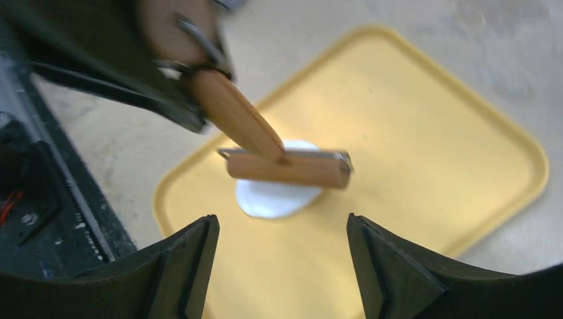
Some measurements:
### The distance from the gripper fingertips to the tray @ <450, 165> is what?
The distance separating the tray @ <450, 165> from the fingertips is 171 millimeters.

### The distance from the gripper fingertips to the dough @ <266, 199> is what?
The distance separating the dough @ <266, 199> from the fingertips is 124 millimeters.

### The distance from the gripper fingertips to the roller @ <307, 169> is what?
The distance separating the roller @ <307, 169> from the fingertips is 67 millimeters.

